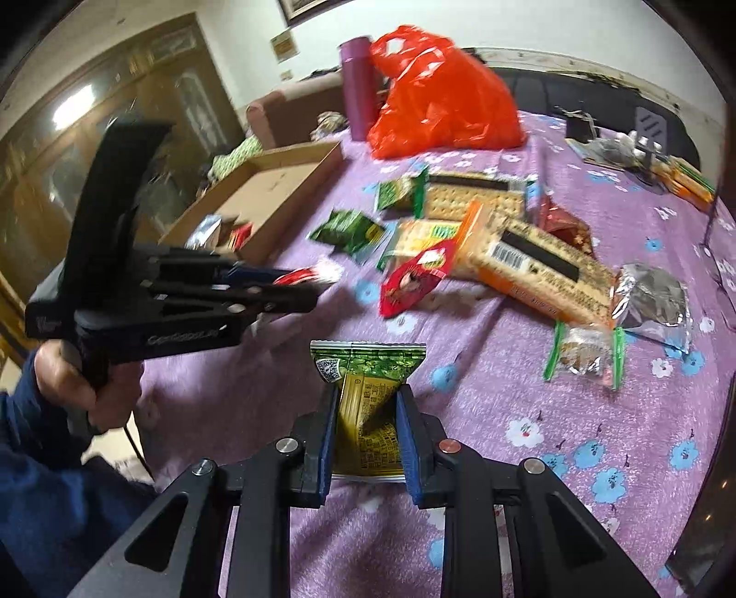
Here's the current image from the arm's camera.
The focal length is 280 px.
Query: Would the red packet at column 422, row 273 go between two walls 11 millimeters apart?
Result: nope
